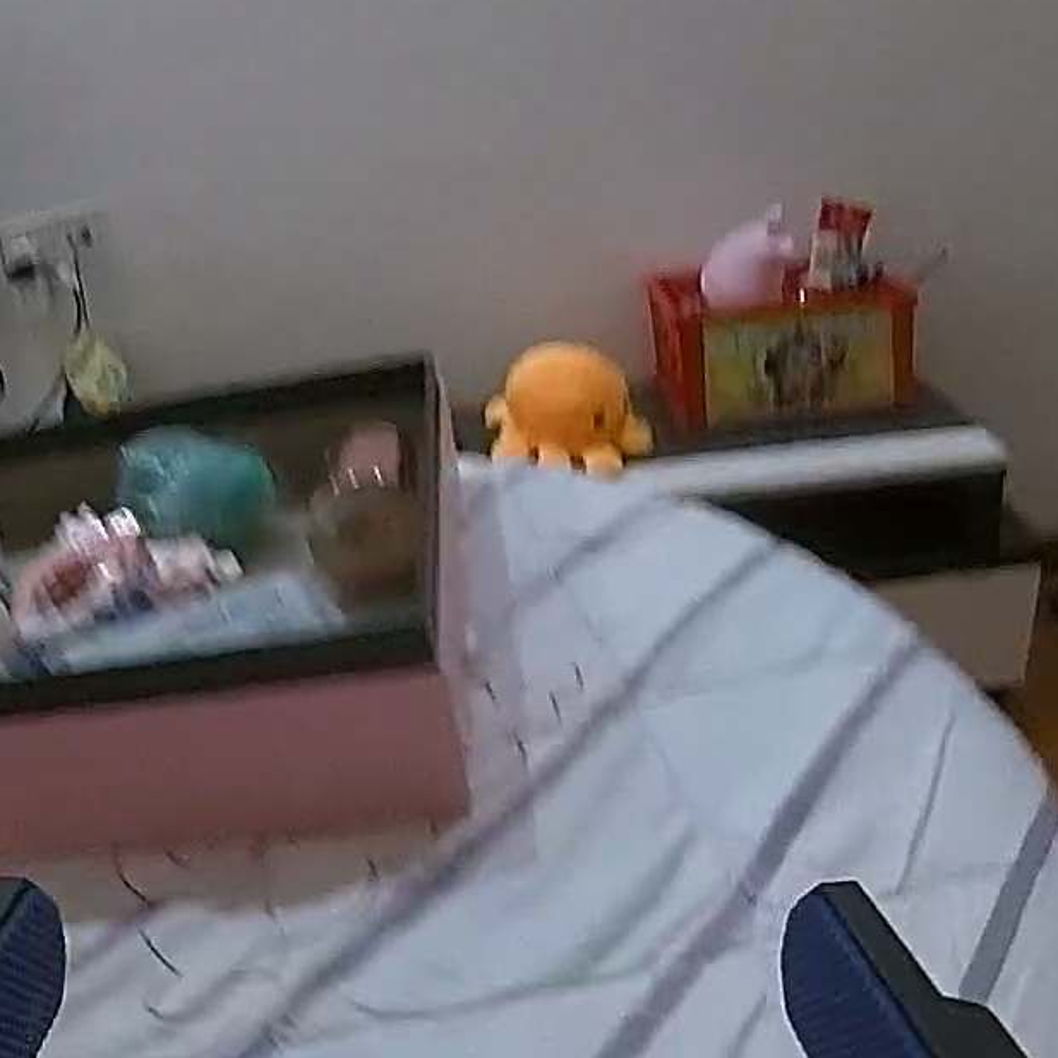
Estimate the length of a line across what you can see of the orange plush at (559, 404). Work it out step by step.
Physical size ≈ 18.0 cm
Endpoints: (493, 395), (642, 417)
Size in pixels = √((642 - 493)² + (417 - 395)²) = 151 px
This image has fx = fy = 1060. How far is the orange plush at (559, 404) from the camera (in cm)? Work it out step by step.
Depth = focal length · physical size / size in pixels = 1060 · 18.0 / 151 = 126.4 cm
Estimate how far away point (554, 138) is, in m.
1.314
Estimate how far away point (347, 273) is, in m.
1.412
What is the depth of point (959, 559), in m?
1.152
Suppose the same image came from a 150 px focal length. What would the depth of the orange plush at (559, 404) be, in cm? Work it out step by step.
Depth = focal length · physical size / size in pixels = 150 · 18.0 / 151 = 17.9 cm
